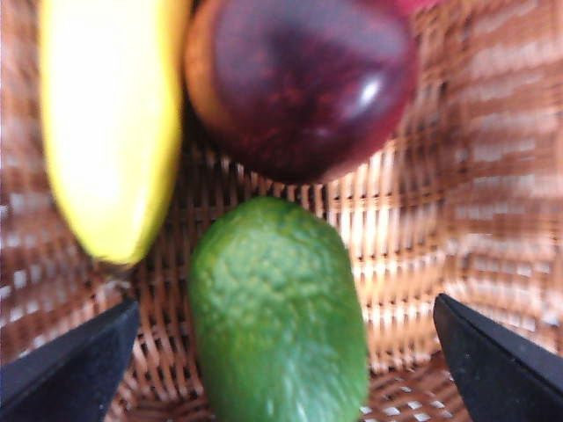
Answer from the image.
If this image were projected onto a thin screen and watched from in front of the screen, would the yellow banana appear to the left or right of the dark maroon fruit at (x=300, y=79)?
left

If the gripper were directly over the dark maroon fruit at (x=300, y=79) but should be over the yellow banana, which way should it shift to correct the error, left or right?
left

